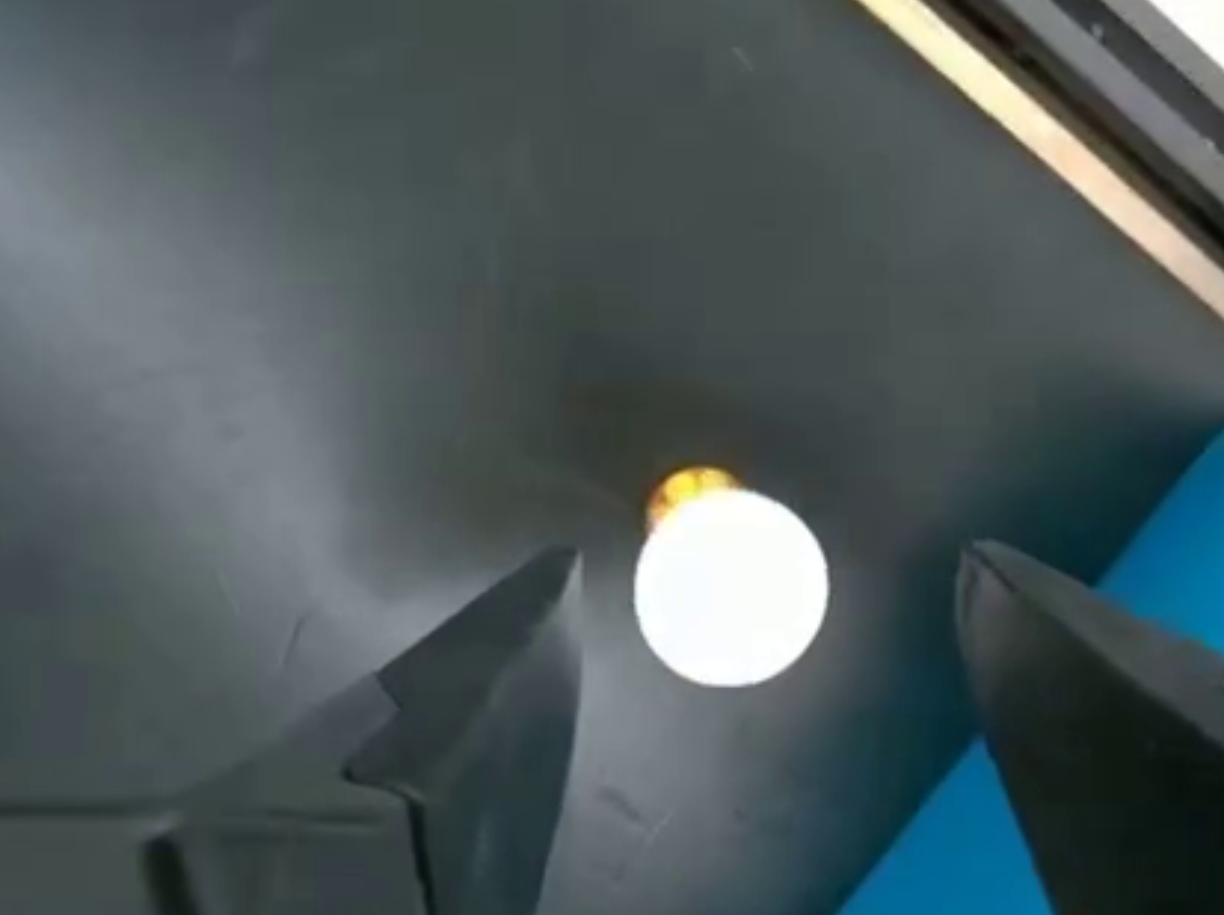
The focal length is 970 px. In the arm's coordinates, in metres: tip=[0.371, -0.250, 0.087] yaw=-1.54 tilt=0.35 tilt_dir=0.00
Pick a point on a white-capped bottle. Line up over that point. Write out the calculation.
White-capped bottle: pixel (730, 587)
Going straight down, the gripper lands at: (773, 556)
Gap right in the image ≈ -0.006 m
Gap up in the image ≈ -0.004 m
Image right, in the arm's axes = (cos(yaw), sin(yaw)) = (cos(-1.54), sin(-1.54)) = (0.031, -1.000)
Image up, in the arm's axes = (-sin(yaw), cos(yaw)) = (1.000, 0.031)
Move = gap right · image right + gap up · image up = -0.006 · (0.031, -1.000) + (-0.004) · (1.000, 0.031) = (-0.004, 0.006) m
Goal = tip + move = (0.371, -0.250) + (-0.004, 0.006) = (0.367, -0.244) m
Distance to move = √((-0.004)² + 0.006²) = 0.007 m
Lined up to begin with (within 0.02 m)? 0.007 < 0.02, so yes
